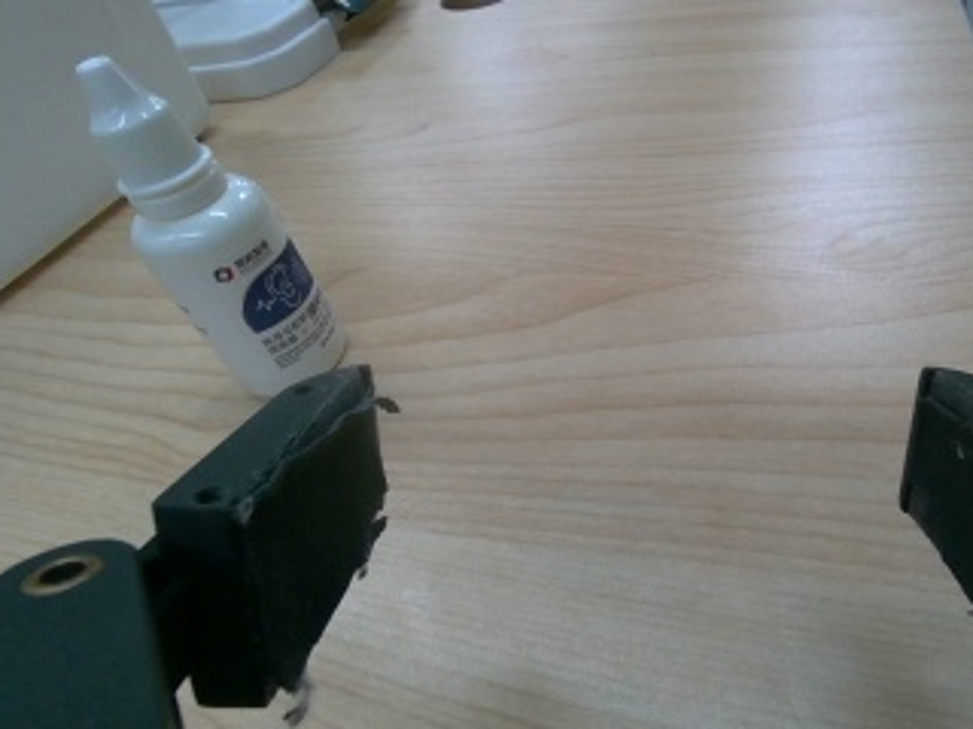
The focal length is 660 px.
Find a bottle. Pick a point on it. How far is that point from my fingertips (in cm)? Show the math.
Where the fingertips would meet: at (641, 402), depth ≈ 11.2 cm
Bottle: at (220, 259), depth ≈ 14.7 cm
Forward = object depth − fingertip depth = 14.7 − 11.2 = 3.5 cm
Right of the fingertips ≈ -9.1 cm
Down from the fingertips ≈ -3.0 cm
Total distance = √(forward² + right² + down²) = √(3.5² + (-9.1)² + (-3.0)²) = 10.2 cm
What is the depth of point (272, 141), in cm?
29.1
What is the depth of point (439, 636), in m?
0.123
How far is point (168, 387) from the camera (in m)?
0.185
